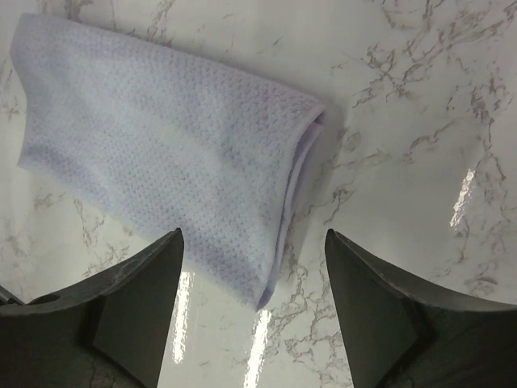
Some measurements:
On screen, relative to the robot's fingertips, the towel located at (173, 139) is higher.
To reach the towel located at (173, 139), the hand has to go left.
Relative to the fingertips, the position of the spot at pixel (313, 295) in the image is lower.
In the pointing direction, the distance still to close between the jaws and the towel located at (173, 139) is 8 cm.
